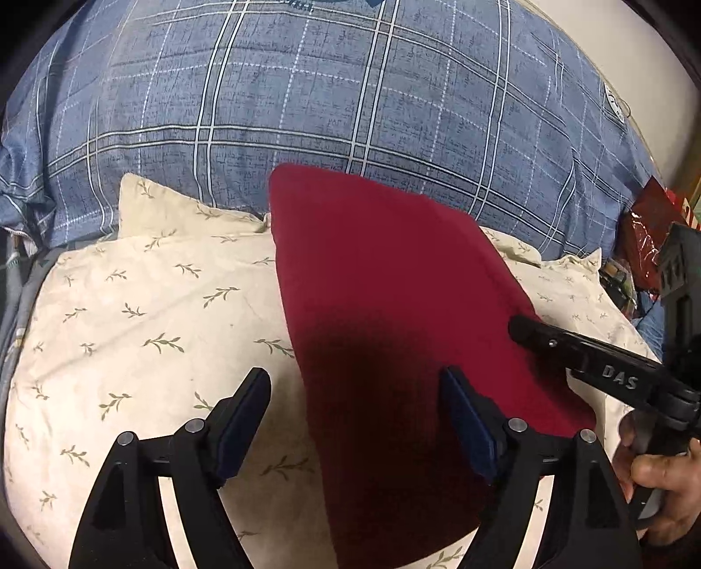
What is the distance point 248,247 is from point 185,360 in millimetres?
113

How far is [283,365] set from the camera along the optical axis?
0.497 feet

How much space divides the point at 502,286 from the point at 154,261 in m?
0.277

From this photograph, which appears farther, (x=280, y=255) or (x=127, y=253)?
(x=127, y=253)

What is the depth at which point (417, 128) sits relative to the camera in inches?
8.66

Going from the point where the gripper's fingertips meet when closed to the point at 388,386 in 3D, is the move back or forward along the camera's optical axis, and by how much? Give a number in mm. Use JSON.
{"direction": "back", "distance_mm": 21}

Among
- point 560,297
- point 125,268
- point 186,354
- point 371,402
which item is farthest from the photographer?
point 560,297

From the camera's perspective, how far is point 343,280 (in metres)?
0.132

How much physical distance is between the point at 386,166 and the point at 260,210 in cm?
12.9

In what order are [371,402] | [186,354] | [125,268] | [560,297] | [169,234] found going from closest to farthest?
[371,402] → [186,354] → [125,268] → [169,234] → [560,297]

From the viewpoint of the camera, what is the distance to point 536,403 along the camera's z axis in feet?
0.384

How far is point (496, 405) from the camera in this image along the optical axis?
7.8 cm

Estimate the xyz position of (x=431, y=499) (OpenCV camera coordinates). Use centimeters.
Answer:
(3.1, 8.2, 8.3)

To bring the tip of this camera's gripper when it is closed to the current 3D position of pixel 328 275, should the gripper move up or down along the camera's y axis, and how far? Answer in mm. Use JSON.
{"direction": "up", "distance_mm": 46}

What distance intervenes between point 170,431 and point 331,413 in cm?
9.4

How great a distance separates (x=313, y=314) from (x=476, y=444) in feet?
0.282

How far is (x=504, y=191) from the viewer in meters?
0.266

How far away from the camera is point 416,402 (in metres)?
0.108

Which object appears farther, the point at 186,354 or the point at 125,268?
the point at 125,268

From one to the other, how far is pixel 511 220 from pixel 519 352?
0.713ft

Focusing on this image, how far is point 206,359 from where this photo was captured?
0.141 metres

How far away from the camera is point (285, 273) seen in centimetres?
13.5

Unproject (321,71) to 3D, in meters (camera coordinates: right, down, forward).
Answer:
(-0.029, -0.206, 0.179)

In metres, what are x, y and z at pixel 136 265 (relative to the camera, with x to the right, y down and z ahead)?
(-0.185, -0.028, 0.172)

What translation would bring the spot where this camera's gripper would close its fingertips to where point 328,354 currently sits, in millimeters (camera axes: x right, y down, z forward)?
(-10, -11, -19)

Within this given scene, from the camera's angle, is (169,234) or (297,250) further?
(169,234)

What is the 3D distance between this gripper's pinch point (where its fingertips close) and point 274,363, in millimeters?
51
